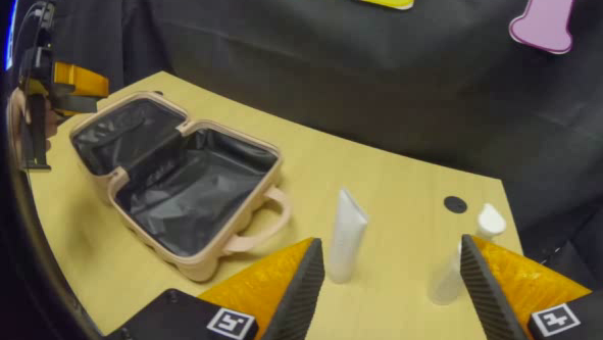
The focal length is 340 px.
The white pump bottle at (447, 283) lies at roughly 0.41 m from the camera.
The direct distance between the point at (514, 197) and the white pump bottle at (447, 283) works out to 0.55 m.
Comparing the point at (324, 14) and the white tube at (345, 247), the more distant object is the point at (324, 14).
